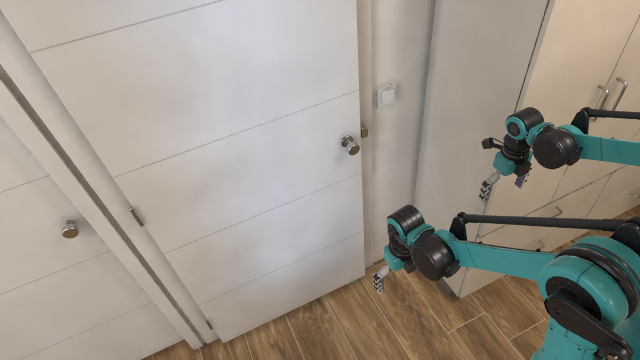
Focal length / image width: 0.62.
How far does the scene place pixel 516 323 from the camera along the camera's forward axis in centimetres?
198.9

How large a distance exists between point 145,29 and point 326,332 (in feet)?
5.356

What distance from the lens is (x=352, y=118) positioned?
144.9 cm

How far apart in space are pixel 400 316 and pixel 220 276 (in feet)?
3.145

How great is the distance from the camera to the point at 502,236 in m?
1.725

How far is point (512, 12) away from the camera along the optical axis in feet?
3.527

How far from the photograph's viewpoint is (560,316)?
1.638 feet

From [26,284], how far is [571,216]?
231.8cm

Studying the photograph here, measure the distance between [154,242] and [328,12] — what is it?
0.999 metres

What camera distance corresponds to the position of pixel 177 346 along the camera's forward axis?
6.809 feet

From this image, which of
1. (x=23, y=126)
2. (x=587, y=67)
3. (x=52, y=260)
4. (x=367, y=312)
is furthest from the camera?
(x=367, y=312)

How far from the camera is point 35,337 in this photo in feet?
5.329

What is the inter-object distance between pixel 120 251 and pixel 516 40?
4.704 feet

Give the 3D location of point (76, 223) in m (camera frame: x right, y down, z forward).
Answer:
(-0.827, 0.148, 1.369)

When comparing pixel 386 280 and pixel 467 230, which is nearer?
pixel 467 230

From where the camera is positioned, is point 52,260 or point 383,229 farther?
point 383,229

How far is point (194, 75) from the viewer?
109.6 centimetres

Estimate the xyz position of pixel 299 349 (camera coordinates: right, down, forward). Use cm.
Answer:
(-10.2, 84.3, 200.4)

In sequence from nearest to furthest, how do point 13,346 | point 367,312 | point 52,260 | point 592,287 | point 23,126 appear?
point 592,287 < point 23,126 < point 52,260 < point 13,346 < point 367,312

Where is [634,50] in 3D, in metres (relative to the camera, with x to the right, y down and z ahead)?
(0.966, -0.398, 1.238)

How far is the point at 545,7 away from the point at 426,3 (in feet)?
1.437

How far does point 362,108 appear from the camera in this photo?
58.82 inches

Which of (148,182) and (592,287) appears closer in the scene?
(592,287)
